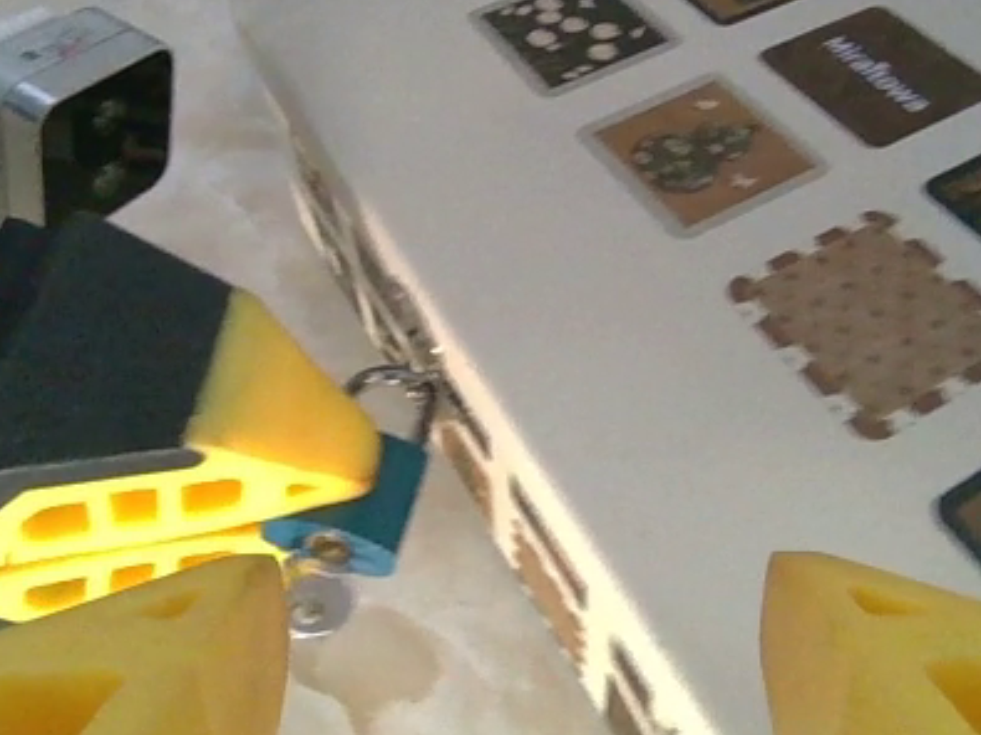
To place the small blue padlock near (388, 517) at the white box near (545, 187), the robot would have to move it horizontally to the right in the image.
As seen in the photo, from the key near (309, 609) the gripper is off to the right.
Vertical direction in the photo, the white box near (545, 187) to the small blue padlock near (388, 517): down.
